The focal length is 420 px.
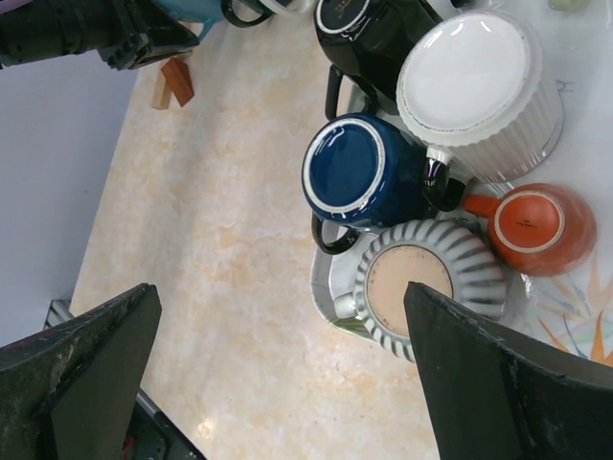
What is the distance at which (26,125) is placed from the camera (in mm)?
624

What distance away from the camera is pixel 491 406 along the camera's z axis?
0.087 metres

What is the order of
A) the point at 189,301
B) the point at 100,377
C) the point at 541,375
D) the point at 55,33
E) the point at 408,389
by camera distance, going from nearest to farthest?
the point at 541,375 → the point at 100,377 → the point at 408,389 → the point at 55,33 → the point at 189,301

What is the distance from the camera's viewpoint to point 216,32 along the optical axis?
564 millimetres

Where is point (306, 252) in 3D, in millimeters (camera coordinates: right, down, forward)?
(-1, 23, 424)

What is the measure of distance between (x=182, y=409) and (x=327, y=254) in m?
0.279

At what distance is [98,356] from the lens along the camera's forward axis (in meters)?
0.098

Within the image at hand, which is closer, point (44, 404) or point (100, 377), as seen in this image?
point (44, 404)

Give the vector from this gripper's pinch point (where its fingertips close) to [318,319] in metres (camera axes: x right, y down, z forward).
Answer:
(0.020, 0.066, 0.256)

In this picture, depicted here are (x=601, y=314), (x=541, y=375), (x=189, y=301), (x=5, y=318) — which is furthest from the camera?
(x=5, y=318)

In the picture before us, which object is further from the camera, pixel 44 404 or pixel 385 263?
pixel 385 263

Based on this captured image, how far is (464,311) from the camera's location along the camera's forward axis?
112 mm

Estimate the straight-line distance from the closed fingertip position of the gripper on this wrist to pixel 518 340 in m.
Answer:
0.079

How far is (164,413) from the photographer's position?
0.517 meters

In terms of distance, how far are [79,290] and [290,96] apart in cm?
50.3

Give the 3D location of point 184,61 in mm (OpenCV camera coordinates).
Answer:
(-179, -245, 597)

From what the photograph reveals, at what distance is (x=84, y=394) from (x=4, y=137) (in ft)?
2.239

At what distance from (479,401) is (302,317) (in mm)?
329

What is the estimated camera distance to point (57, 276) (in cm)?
73.5

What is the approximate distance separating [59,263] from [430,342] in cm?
77.6

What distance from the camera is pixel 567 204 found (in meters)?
0.251

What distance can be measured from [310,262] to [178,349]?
0.746 ft

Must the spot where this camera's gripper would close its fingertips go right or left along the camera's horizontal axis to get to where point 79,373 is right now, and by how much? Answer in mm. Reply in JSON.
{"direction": "left", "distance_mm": 41}

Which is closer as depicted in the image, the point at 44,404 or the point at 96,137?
the point at 44,404

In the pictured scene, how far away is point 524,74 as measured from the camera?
0.227 meters

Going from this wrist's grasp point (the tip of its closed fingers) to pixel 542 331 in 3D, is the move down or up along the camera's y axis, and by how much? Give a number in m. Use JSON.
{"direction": "down", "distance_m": 0.049}

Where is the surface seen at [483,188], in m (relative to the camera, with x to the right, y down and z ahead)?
(0.136, -0.032, 0.323)
